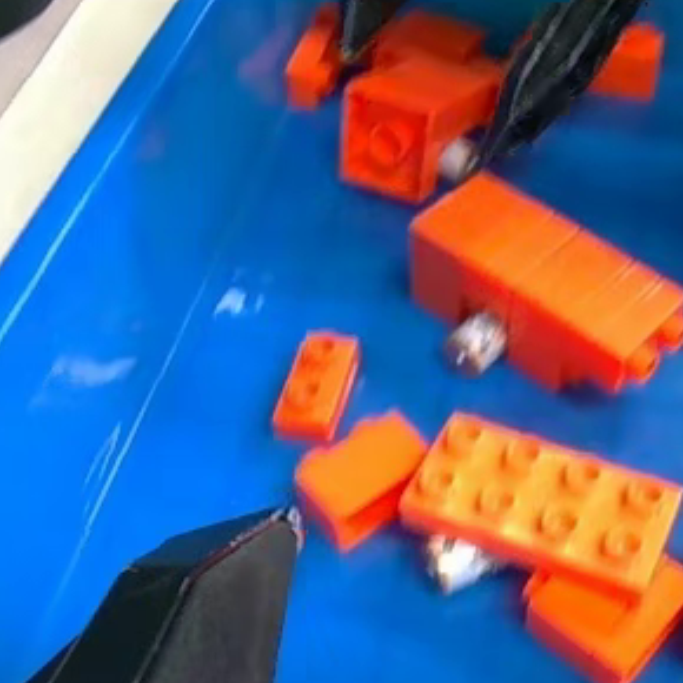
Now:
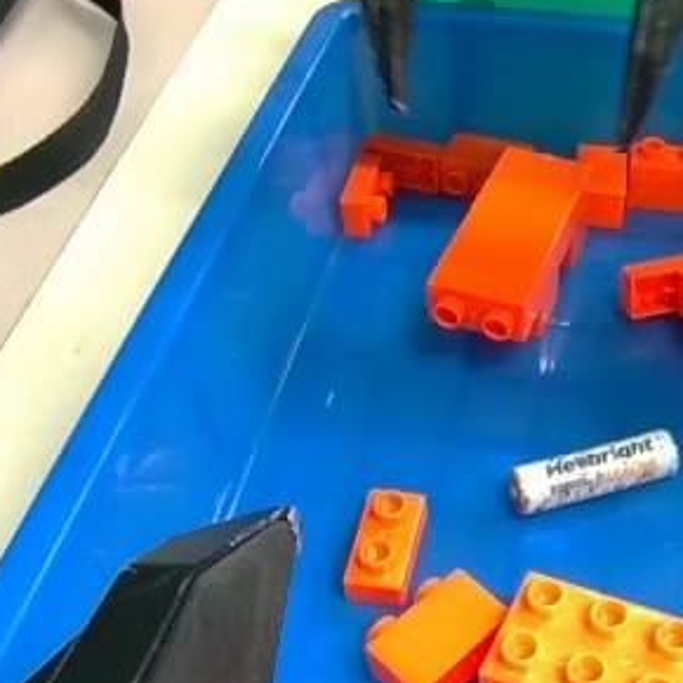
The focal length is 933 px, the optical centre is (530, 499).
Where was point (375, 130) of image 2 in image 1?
[326, 1]
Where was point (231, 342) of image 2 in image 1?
[173, 189]
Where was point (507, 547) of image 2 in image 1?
[435, 398]
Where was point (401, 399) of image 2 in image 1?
[341, 259]
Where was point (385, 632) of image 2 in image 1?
[311, 465]
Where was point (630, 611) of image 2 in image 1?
[544, 451]
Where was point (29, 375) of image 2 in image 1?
out of view
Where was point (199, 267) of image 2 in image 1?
[139, 107]
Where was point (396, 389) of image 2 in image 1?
[337, 250]
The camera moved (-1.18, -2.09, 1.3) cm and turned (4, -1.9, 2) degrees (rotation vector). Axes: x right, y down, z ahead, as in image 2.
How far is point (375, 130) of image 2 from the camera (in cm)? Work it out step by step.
Same point in image 1: (326, 1)
Lens distortion: too large to triangulate
Estimated depth ≈ 32.8 cm
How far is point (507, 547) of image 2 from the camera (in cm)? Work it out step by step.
Same point in image 1: (435, 398)
Lens distortion: small
Without the rotation = (435, 398) rotated by (-4, 1.9, -2) degrees = (464, 467)
Parallax in y = 467 - 547 = -80 px
Pixels from centre = 467 - 499 = -32 px
Depth = (focal length * move down - pixels from centre * move ahead) / parallax = (933 * (-2.09) - (-32) * 1.3) / (-80) = (-1949.97 - (-41.6)) / (-80) = -1908.37 / (-80) = 23.9 cm
